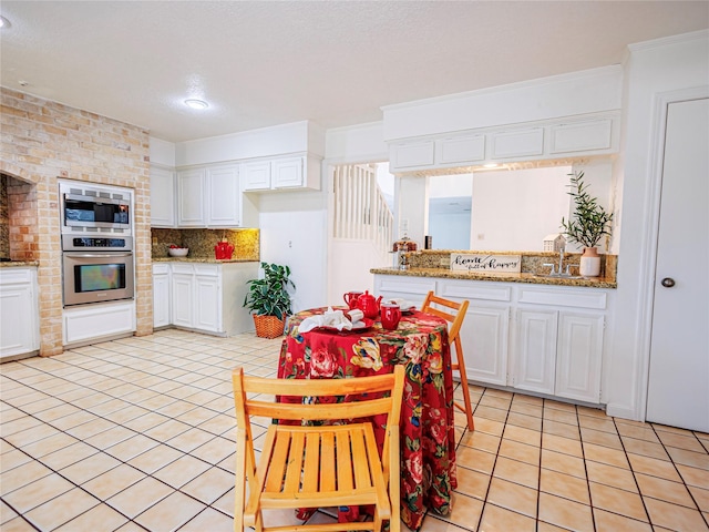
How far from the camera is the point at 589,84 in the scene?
9.53ft

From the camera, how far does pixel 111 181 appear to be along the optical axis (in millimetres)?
4285

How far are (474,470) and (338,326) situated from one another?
1193mm

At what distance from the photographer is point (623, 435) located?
2.42m

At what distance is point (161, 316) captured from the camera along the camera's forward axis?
4.95m

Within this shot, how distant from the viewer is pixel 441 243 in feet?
32.4

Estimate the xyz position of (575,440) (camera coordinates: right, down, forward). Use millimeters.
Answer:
(1393, 1100, 2332)

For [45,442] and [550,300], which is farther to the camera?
[550,300]

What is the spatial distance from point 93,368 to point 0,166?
2062mm

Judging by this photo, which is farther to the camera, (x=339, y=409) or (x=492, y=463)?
(x=492, y=463)

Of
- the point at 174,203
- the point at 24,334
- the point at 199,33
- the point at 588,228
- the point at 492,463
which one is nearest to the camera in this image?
the point at 492,463

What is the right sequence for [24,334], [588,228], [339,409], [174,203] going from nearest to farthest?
[339,409] → [588,228] → [24,334] → [174,203]

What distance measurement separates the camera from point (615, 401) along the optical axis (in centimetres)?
268

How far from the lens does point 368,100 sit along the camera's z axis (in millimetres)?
3568

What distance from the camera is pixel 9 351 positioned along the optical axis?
140 inches

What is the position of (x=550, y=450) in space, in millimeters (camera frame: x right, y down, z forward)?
(1169, 1103, 2213)

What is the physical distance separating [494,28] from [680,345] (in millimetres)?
2434

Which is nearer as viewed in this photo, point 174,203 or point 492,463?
point 492,463

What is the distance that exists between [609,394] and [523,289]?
37.0 inches

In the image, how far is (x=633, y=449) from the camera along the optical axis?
2.25 m

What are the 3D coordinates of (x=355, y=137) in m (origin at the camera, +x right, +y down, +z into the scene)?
(0.01, -1.53, 4.42)

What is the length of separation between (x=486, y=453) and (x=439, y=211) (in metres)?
7.29

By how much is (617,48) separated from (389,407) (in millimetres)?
2964
